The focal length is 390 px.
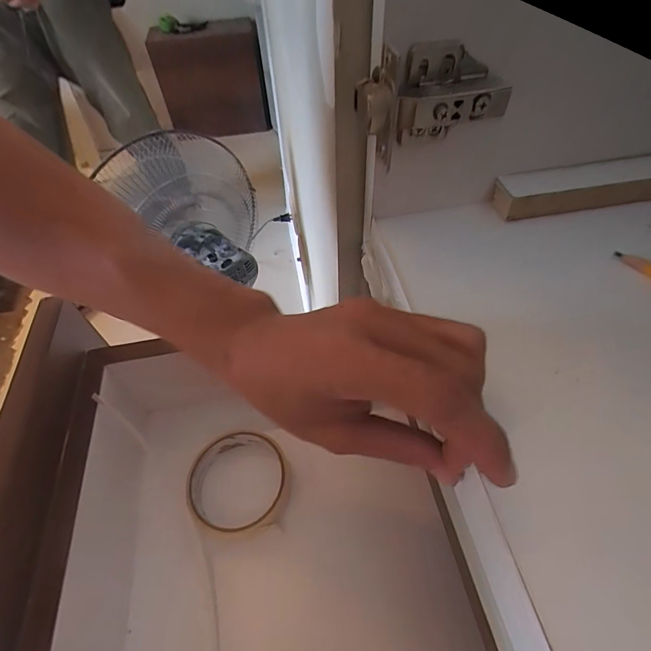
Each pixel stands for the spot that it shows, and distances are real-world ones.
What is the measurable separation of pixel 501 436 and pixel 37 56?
1.266 meters

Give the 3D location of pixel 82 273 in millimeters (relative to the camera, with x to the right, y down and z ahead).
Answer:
(-133, -29, 212)

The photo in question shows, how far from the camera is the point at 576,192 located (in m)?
0.275

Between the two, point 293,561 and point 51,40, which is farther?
point 51,40

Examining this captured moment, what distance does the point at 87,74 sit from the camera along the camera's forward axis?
39.62 inches

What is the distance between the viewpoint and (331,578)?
0.306 meters

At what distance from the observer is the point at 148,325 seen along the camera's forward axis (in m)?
0.222

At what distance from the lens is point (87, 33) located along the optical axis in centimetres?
97.3

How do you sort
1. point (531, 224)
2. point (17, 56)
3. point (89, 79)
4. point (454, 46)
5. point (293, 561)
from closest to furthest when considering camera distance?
point (454, 46) → point (531, 224) → point (293, 561) → point (17, 56) → point (89, 79)

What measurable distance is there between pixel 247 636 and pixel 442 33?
1.360ft

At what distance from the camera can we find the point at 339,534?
0.319 meters

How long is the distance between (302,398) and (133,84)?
1.268 meters

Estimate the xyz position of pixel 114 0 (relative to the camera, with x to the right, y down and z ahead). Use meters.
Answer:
(-0.536, -0.827, 0.986)

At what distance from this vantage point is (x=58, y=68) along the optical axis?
99.1 cm

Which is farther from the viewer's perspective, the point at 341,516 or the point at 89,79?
the point at 89,79

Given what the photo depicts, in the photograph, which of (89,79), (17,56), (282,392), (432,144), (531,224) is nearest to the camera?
(282,392)

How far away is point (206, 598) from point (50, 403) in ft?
0.641

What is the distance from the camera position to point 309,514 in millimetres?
328

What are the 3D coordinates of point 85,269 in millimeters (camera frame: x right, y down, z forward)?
(-131, -31, 211)

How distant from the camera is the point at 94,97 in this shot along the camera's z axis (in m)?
1.058

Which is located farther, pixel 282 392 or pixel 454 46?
pixel 454 46

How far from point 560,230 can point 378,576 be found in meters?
0.292

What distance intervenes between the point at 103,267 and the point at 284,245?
0.937 metres
